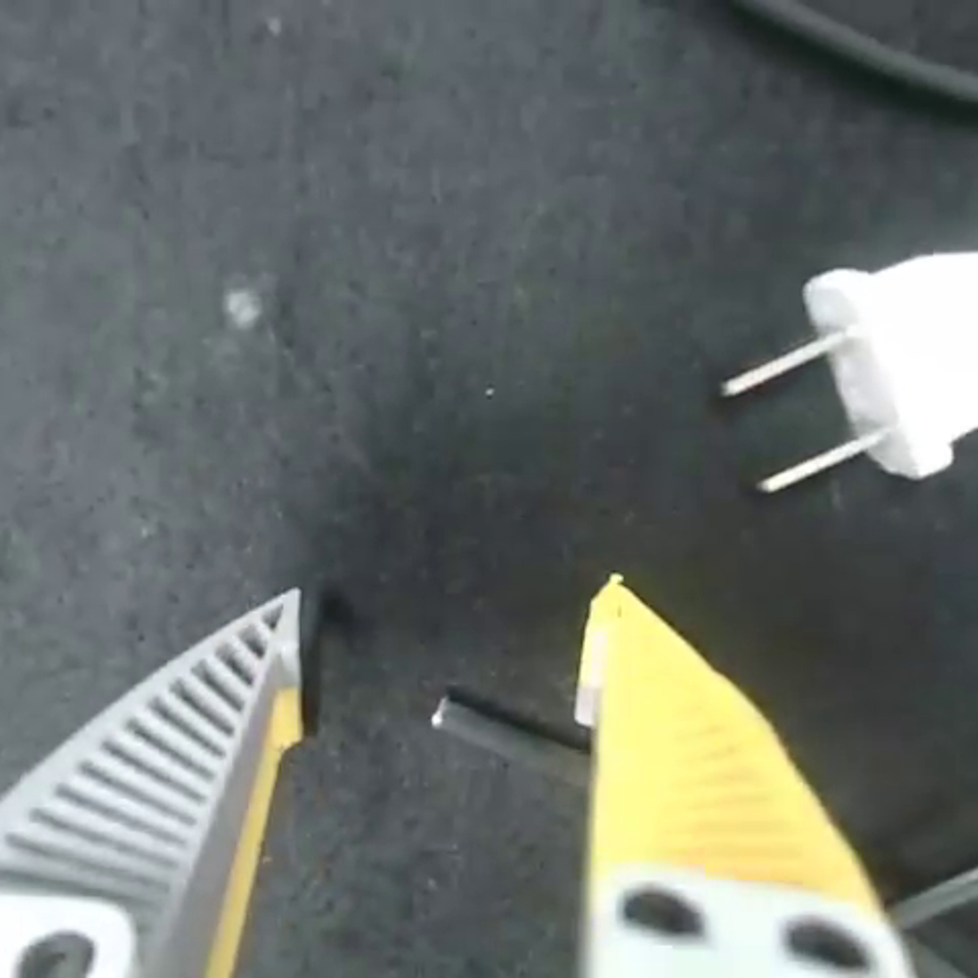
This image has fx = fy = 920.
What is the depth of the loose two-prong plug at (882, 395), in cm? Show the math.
Actual size ≈ 2.3 cm
Edge pixels: (873, 272), (888, 471)
Apparent size = √((888 − 873)² + (471 − 272)²) = 200 px
Depth = focal length × actual size / apparent size = 920 × 2.3 / 200 = 10.6 cm
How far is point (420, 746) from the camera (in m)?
0.13
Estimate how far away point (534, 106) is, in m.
0.10
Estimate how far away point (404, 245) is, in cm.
11.0
